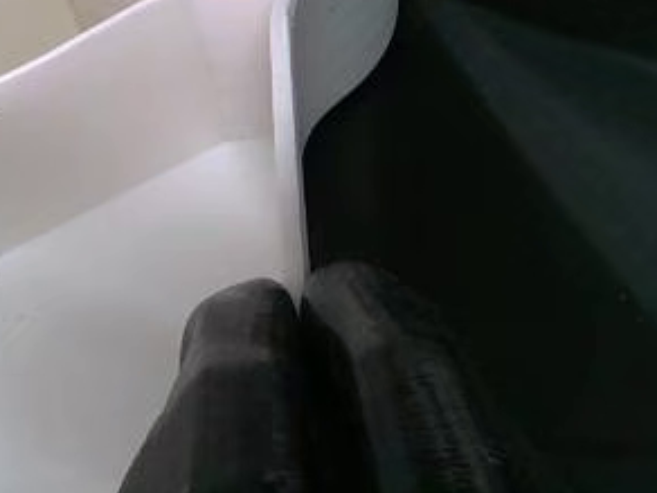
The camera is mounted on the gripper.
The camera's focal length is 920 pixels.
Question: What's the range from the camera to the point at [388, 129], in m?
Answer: That's 0.157 m.

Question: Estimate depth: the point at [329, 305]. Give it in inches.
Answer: Maybe 3.3 in.

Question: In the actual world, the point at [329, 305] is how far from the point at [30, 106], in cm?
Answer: Around 8.1 cm, point to point.

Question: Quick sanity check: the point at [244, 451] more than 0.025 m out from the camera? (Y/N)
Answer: Y

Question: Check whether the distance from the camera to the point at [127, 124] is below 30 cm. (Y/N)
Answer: Y

